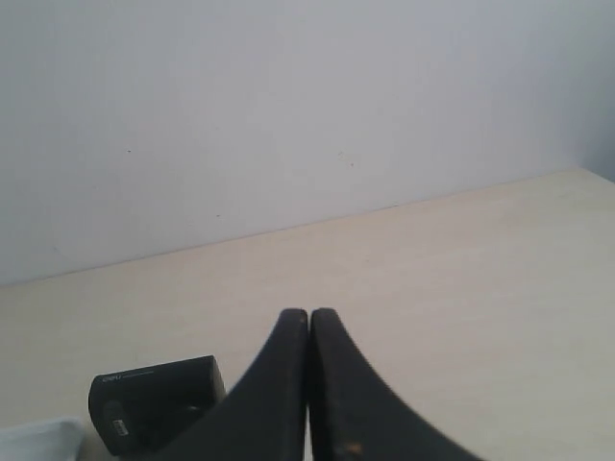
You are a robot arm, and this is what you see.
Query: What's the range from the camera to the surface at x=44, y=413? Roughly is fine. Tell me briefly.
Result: The camera sees the surface at x=44, y=413 at a depth of 43 centimetres.
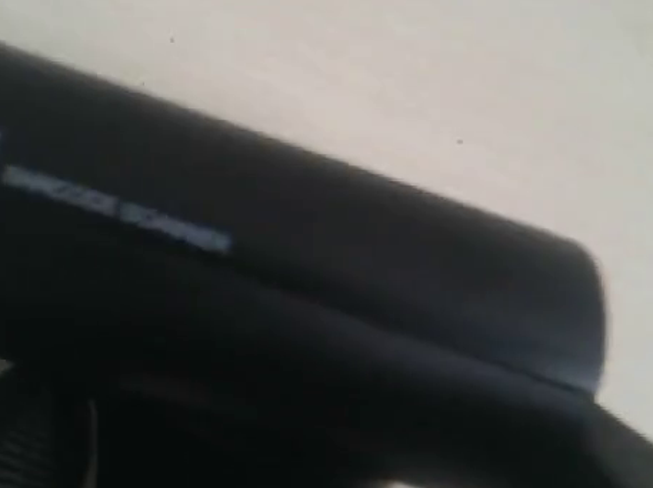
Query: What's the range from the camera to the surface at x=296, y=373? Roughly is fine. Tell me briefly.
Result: The camera sees the surface at x=296, y=373 at a depth of 8 centimetres.
